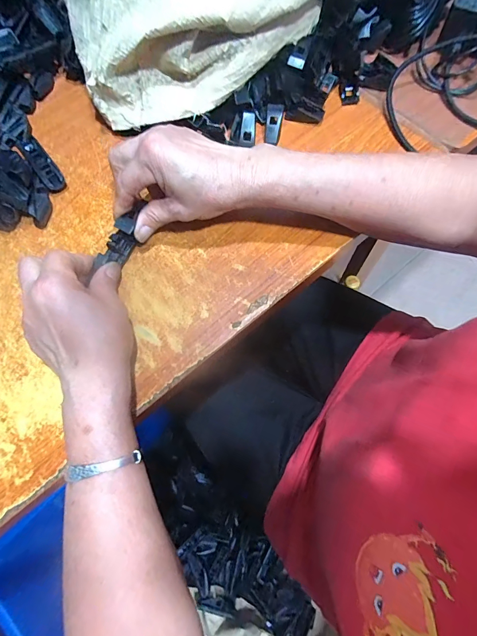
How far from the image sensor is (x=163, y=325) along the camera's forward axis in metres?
0.304

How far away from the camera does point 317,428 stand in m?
0.395

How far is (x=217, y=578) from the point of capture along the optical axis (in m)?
0.631

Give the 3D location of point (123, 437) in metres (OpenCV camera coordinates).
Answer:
(-0.080, 0.083, 0.231)

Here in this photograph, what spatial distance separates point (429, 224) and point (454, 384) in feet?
0.422

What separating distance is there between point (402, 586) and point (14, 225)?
43.9 centimetres

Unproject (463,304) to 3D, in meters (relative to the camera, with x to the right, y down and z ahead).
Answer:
(0.578, -0.035, 0.856)

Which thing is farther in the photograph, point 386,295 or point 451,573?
point 386,295

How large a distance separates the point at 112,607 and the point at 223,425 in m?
0.232

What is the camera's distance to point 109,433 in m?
0.227

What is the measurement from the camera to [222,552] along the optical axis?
64.7cm

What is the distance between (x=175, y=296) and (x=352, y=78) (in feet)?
1.052

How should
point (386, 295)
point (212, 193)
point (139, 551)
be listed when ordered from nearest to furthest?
point (139, 551) → point (212, 193) → point (386, 295)

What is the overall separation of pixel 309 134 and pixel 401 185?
15.6 centimetres

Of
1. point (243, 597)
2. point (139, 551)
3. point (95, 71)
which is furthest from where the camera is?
point (243, 597)

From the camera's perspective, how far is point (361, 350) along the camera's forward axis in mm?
433

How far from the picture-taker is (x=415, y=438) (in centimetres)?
22.4

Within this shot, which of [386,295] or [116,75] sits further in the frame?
[386,295]

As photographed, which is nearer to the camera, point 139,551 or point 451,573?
point 451,573

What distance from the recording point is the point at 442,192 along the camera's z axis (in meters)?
0.254

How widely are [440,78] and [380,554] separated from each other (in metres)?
0.456

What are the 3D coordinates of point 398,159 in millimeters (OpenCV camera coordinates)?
(126, -125, 262)

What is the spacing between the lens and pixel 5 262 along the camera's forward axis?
0.341 meters
